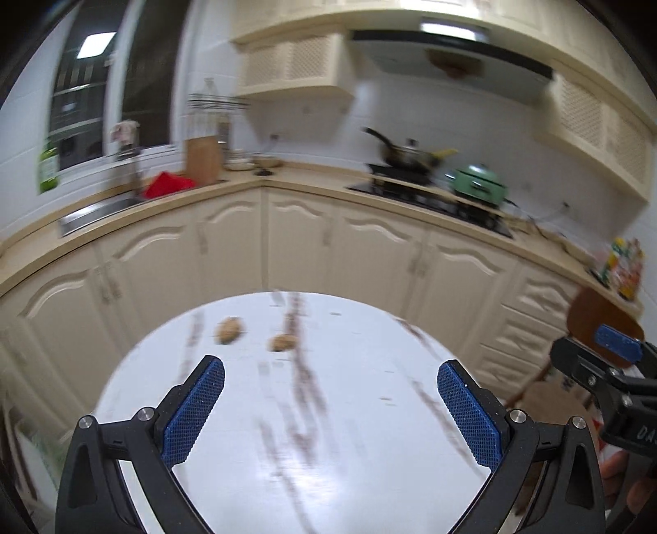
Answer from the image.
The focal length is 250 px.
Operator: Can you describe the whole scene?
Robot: This is a kitchen with cream cabinets running around the walls under a light wooden countertop, with a sink beneath a dark window and a black stove under a range hood. In front is a round white table with brown marbled streaks and two small brown lumps on it. Black gripper jaws with blue textured pads reach in from the bottom of the view.
Operator: Of point 362,153 and point 460,289, which lies nearer to the camera?
Robot: point 460,289
Operator: Depth of point 535,162 from the viewer (cm)? Round it. Number only.
Robot: 104
Operator: how far away is the round white marble table seen at 349,473 from the camera in this shot
Measure in cm. Round it. Number only.
Robot: 23
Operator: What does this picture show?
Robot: It shows a wide-angle view of a kitchen, with gripper jaws held over a round table that has two small brown items on it.
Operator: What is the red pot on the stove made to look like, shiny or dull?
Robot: The pot on the stove is green, not red, and it looks fairly shiny.
Operator: If I'm looking through this camera, how far away is point 265,83 (cm)? Round it. Number only.
Robot: 126
